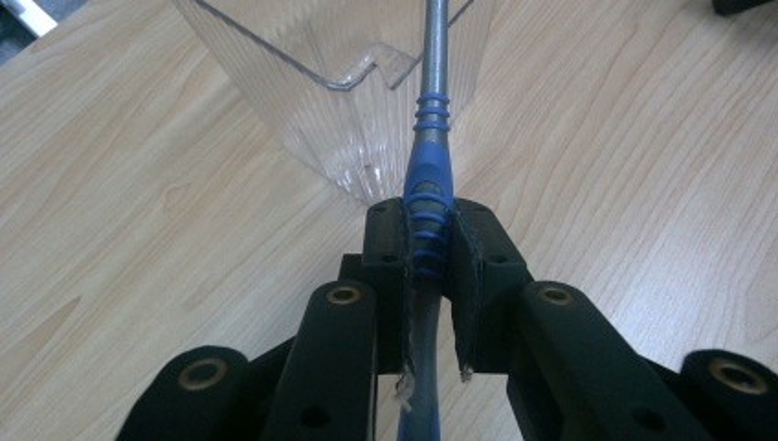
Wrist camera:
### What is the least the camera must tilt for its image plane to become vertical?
around 68 deg

